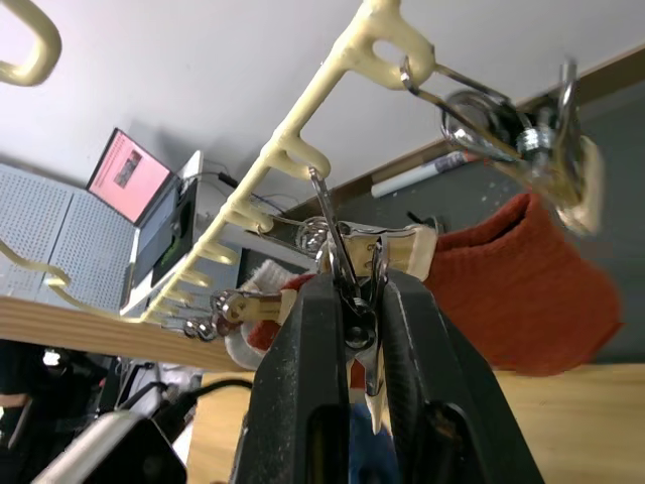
In camera coordinates, pixel (425, 351) has a depth of 2.6 inches.
The camera is separated from pixel (119, 338) by 19.9 inches.
The distance from the camera to pixel (325, 298) is 3.2 inches.
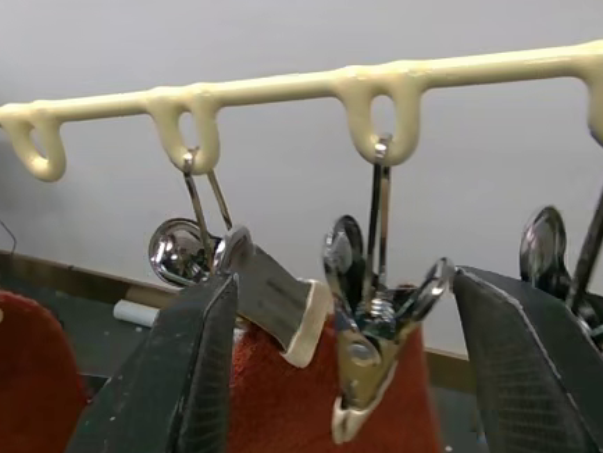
In camera coordinates, pixel (577, 328) has a depth of 3.0 inches.
The camera is separated from pixel (514, 310) by 3.1 inches.
The distance from the camera to pixel (110, 402) is 2.7 inches.
